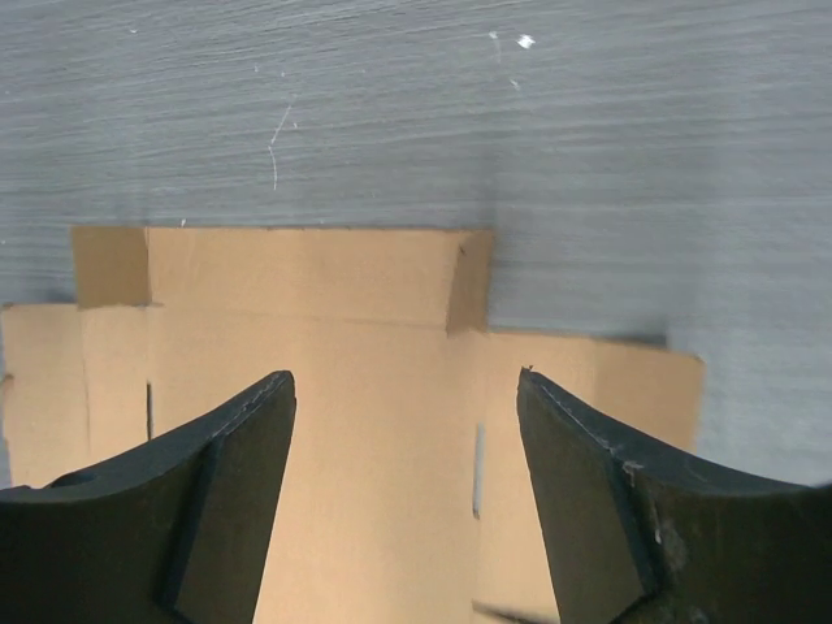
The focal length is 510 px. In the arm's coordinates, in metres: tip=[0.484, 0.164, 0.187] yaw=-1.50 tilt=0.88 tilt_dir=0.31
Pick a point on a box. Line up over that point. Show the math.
Box: at (406, 523)
Where the gripper would land: (483, 339)
Gap right in the image: about -0.052 m
Gap up in the image: about -0.123 m
Image right, in the arm's axes = (cos(yaw), sin(yaw)) = (cos(-1.50), sin(-1.50)) = (0.071, -0.997)
Image up, in the arm's axes = (-sin(yaw), cos(yaw)) = (0.997, 0.071)
Move = gap right * image right + gap up * image up = -0.052 * (0.071, -0.997) + (-0.123) * (0.997, 0.071) = (-0.126, 0.043) m
New position = tip + move = (0.484, 0.164) + (-0.126, 0.043) = (0.358, 0.207) m
Length of the move = sqrt((-0.126)^2 + 0.043^2) = 0.133 m
Already lined up (within 0.02 m)? 0.133 >= 0.02, so no
